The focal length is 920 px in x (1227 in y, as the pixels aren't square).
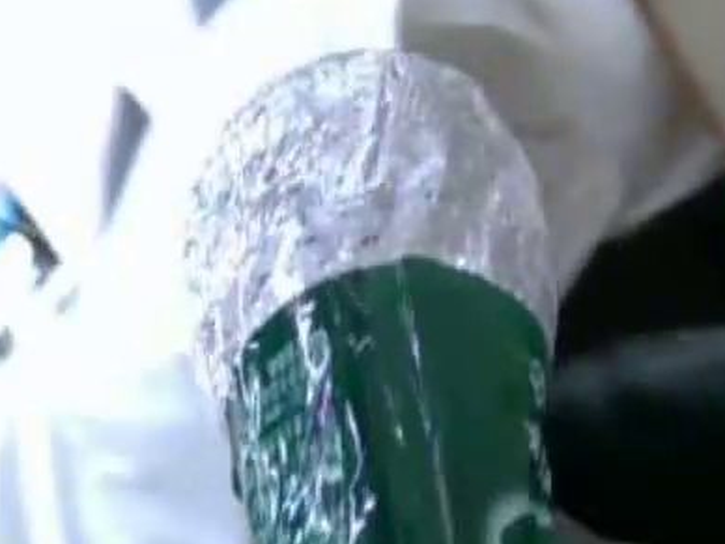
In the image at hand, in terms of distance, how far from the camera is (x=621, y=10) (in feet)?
2.27

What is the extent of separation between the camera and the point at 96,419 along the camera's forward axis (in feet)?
1.81

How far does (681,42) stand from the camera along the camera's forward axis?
67.1 centimetres

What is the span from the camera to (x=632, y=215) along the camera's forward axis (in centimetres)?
67.3

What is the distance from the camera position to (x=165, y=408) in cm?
55.6

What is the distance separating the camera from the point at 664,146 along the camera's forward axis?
0.69 m

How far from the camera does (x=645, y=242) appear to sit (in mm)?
750
